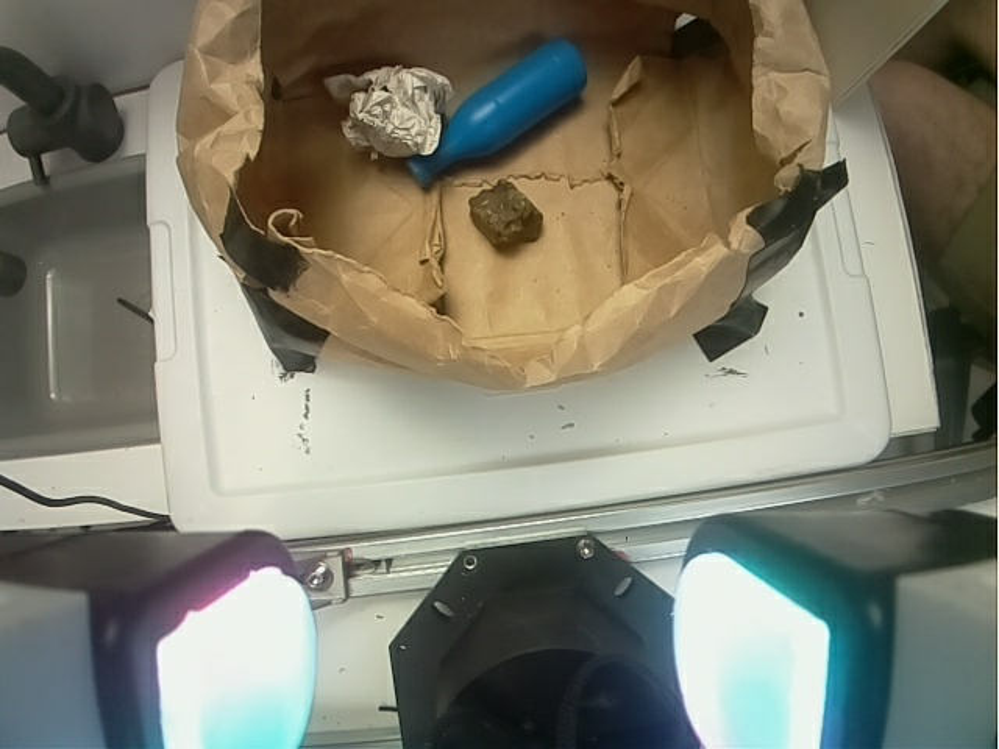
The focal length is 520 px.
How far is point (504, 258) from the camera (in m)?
0.293
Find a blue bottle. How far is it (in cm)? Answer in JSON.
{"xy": [503, 106], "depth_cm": 27.3}
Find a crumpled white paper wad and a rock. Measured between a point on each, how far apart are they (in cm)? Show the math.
Crumpled white paper wad: pixel (392, 110), depth: about 25.1 cm
Rock: pixel (506, 212), depth: about 27.7 cm
Offset across the image: about 7.3 cm
Depth offset = 27.7 - 25.1 = 2.6 cm
Distance = sqrt(offset across the image^2 + depth offset^2) = sqrt(7.3^2 + 2.6^2) = 7.7 cm
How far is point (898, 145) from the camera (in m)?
0.389
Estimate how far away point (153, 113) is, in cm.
31.1
